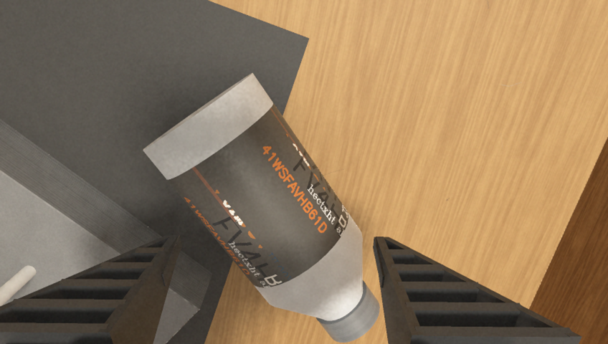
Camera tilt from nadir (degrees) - 19°
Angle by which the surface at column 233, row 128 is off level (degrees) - 30°
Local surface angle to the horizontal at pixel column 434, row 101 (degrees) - 0°
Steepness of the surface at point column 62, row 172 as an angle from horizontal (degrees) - 90°
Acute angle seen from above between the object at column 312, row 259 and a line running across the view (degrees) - 57°
